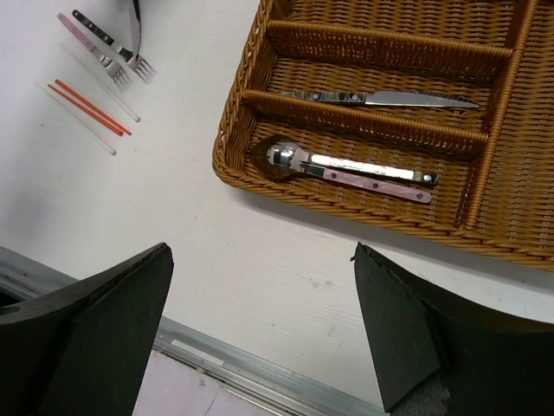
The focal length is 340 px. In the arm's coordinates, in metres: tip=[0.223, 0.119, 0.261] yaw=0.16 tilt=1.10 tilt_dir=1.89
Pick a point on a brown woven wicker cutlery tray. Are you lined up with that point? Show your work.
Brown woven wicker cutlery tray: at (481, 52)
Where the gripper would land if it went straight down: (337, 267)
Gap right in the image ≈ 0.149 m
Gap up in the image ≈ 0.199 m
Image right, in the arm's axes = (cos(yaw), sin(yaw)) = (cos(0.16), sin(0.16)) = (0.987, 0.159)
Image up, in the arm's axes = (-sin(yaw), cos(yaw)) = (-0.159, 0.987)
Move = gap right × image right + gap up × image up = 0.149 × (0.987, 0.159) + 0.199 × (-0.159, 0.987) = (0.115, 0.220) m
Target = tip + move = (0.223, 0.119) + (0.115, 0.220) = (0.338, 0.339) m
Length of the move = √(0.115² + 0.220²) = 0.248 m
Lined up (within 0.02 m)? 0.248 ≥ 0.02, so no
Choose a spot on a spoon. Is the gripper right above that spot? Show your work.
Spoon: at (272, 158)
Where the gripper would land if it went straight down: (337, 267)
Gap right in the image ≈ -0.072 m
Gap up in the image ≈ 0.127 m
Image right, in the arm's axes = (cos(yaw), sin(yaw)) = (cos(0.16), sin(0.16)) = (0.987, 0.159)
Image up, in the arm's axes = (-sin(yaw), cos(yaw)) = (-0.159, 0.987)
Move = gap right × image right + gap up × image up = -0.072 × (0.987, 0.159) + 0.127 × (-0.159, 0.987) = (-0.091, 0.114) m
Target = tip + move = (0.223, 0.119) + (-0.091, 0.114) = (0.132, 0.233) m
Length of the move = √((-0.091)² + 0.114²) = 0.146 m
Lined up (within 0.02 m)? 0.146 ≥ 0.02, so no
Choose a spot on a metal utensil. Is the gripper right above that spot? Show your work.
Metal utensil: at (385, 99)
Where the gripper would land if it went straight down: (337, 267)
Gap right in the image ≈ 0.061 m
Gap up in the image ≈ 0.187 m
Image right, in the arm's axes = (cos(yaw), sin(yaw)) = (cos(0.16), sin(0.16)) = (0.987, 0.159)
Image up, in the arm's axes = (-sin(yaw), cos(yaw)) = (-0.159, 0.987)
Move = gap right × image right + gap up × image up = 0.061 × (0.987, 0.159) + 0.187 × (-0.159, 0.987) = (0.030, 0.194) m
Target = tip + move = (0.223, 0.119) + (0.030, 0.194) = (0.253, 0.313) m
Length of the move = √(0.030² + 0.194²) = 0.196 m
Lined up (within 0.02 m)? 0.196 ≥ 0.02, so no
